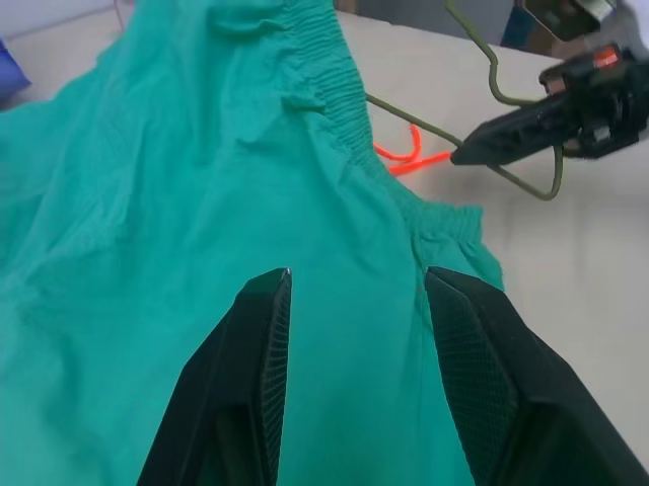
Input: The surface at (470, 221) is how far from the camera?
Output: 0.238 metres.
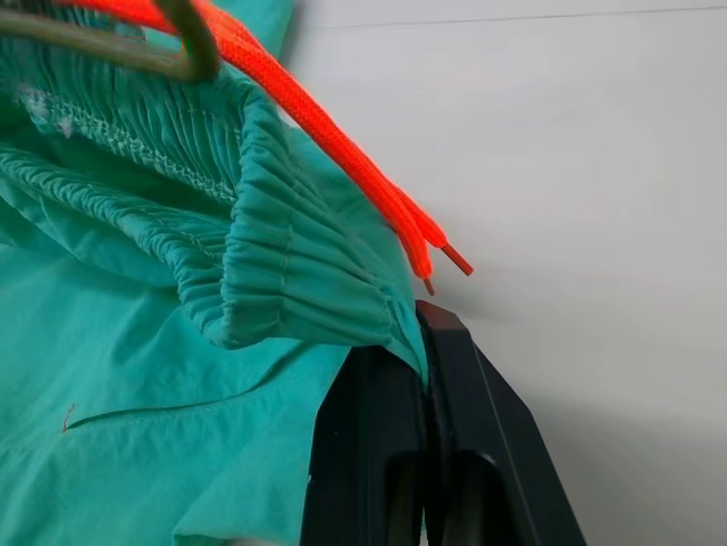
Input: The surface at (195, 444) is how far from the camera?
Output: 0.135 metres.
